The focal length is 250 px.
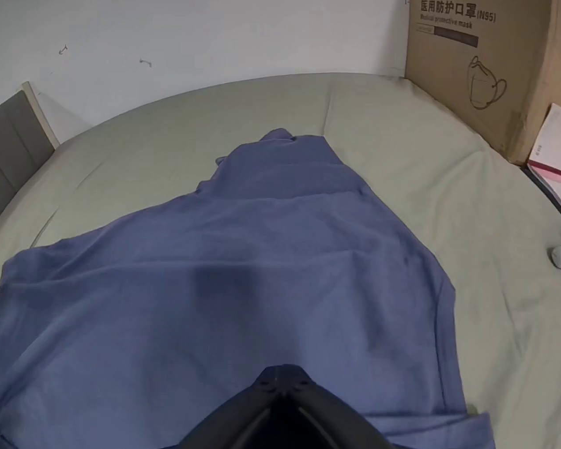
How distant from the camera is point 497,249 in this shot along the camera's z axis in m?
0.213

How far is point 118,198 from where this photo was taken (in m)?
0.352

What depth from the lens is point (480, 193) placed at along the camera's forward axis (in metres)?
0.280

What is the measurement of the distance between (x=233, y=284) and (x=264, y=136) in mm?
276

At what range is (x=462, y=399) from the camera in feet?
0.398

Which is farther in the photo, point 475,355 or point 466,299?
point 466,299

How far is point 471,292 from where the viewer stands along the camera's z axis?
0.600 ft

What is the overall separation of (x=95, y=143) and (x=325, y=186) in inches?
28.97

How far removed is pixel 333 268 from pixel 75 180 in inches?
23.53

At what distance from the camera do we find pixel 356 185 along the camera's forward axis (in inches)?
11.29

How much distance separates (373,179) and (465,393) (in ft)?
0.841

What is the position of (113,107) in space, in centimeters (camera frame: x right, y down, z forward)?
(-66.3, -50.4, 81.2)

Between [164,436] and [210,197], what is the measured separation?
25.0 cm

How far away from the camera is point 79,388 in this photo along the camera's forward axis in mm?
144

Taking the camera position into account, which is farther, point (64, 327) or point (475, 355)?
point (64, 327)

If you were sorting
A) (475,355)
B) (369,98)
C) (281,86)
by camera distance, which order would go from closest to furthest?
(475,355)
(369,98)
(281,86)

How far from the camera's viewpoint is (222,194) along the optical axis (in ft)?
0.960

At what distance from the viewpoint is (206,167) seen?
1.206 ft

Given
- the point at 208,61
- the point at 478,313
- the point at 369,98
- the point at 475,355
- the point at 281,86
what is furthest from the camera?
the point at 208,61

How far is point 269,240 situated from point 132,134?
570mm

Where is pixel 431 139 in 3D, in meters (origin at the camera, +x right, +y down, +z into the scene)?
(0.268, -0.164, 0.390)

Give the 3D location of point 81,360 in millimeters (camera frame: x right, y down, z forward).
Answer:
(-191, 120, 163)

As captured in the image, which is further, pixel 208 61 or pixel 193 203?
pixel 208 61
